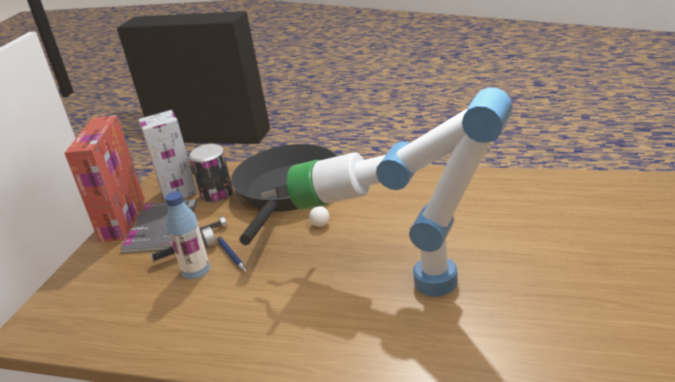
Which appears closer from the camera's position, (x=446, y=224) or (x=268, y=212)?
(x=446, y=224)

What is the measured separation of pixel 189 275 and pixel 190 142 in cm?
253.2

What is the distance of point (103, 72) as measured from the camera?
16.088ft

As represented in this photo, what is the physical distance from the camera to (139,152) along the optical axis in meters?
3.69

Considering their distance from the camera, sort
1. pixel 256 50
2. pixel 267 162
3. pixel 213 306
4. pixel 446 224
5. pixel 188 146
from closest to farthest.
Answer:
pixel 446 224 < pixel 213 306 < pixel 267 162 < pixel 188 146 < pixel 256 50

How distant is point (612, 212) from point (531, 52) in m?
3.11

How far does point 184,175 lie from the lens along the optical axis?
1.50 metres

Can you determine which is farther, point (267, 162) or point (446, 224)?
point (267, 162)

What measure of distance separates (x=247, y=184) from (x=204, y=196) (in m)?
0.10

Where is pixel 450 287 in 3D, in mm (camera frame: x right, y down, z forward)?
(188, 160, 1125)

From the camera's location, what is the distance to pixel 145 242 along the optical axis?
137.2 cm

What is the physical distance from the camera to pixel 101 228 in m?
1.39

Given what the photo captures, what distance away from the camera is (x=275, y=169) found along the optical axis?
1570 mm

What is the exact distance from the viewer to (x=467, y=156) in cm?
97.5

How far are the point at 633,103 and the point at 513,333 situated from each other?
2.76 metres

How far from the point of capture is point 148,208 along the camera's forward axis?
148.7 centimetres

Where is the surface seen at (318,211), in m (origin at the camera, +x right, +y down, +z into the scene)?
(-0.037, 0.040, 1.332)

